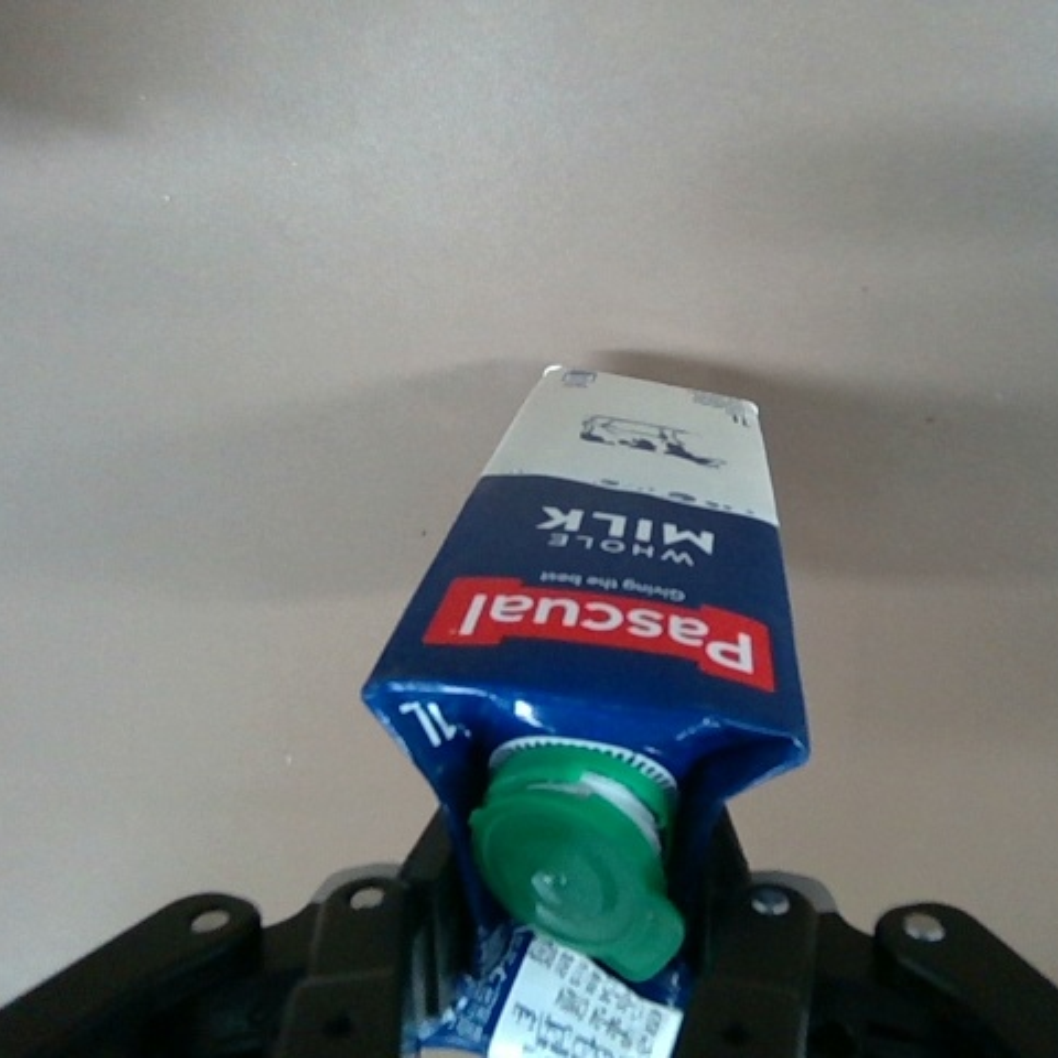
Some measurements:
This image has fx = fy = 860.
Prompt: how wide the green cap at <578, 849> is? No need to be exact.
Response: 3 centimetres.

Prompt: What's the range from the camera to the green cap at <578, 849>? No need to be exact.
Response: 11 centimetres.

